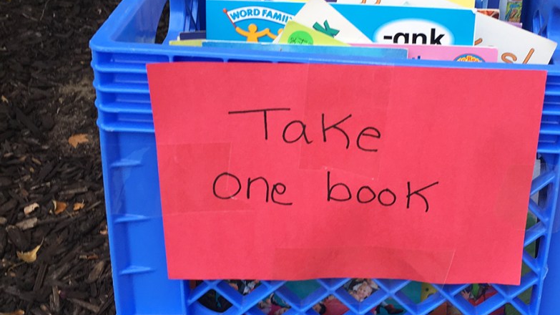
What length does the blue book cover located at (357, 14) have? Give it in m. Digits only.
0.217
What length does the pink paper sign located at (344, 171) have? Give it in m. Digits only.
0.260
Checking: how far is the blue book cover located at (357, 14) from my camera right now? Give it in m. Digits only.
0.874
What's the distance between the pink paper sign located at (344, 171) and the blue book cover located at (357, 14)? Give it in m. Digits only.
0.167
